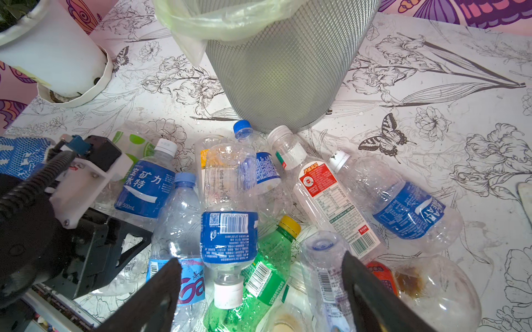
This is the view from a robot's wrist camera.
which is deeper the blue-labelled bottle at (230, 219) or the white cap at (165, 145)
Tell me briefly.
The white cap is the farther one.
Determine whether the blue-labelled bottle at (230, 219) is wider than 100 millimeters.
nope
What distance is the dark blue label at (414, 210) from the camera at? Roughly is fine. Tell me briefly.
About 226 millimeters.
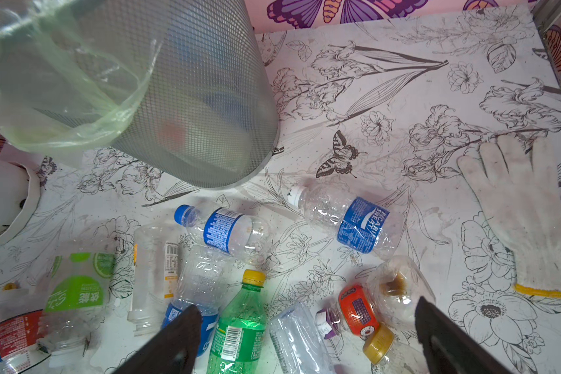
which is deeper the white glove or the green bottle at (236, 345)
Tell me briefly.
The white glove is the farther one.
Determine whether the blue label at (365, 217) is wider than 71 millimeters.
nope
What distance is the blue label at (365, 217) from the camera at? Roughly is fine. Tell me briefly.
About 279 millimeters.
